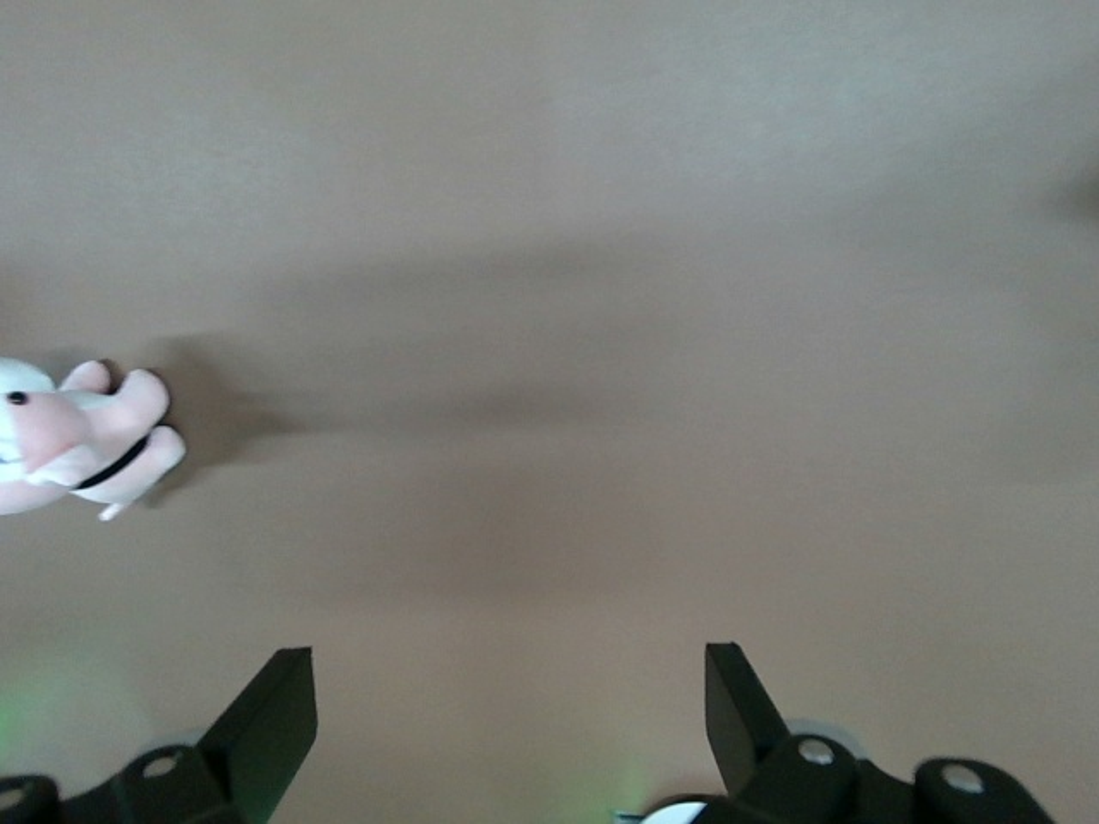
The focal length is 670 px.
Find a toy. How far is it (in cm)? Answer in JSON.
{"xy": [78, 438], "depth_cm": 49.1}
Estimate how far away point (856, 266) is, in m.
0.465
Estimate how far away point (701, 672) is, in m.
0.601
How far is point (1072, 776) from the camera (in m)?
0.575
